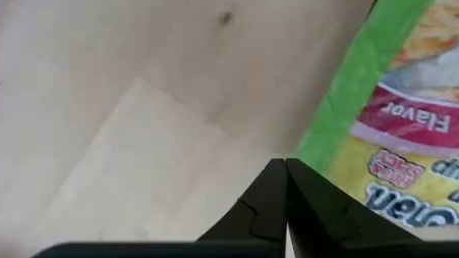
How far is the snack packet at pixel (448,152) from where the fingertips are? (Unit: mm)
62
